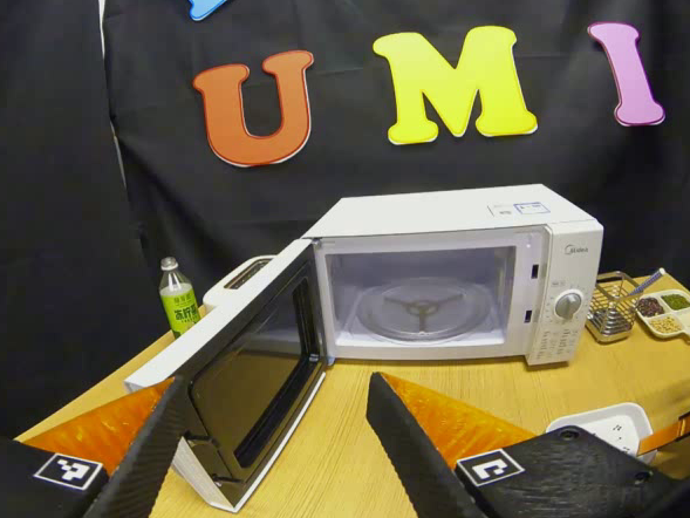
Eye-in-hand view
### What is the depth value of point x=401, y=435? I need it in centimetres. A rough figure will do.
12 cm.

### If you measured from the camera, would point x=34, y=60 or point x=542, y=238 be closer?
Point x=542, y=238.

### How distant is point x=401, y=435 from point x=542, y=238? I need it in centimetres. A rough figure will do.
41 cm.

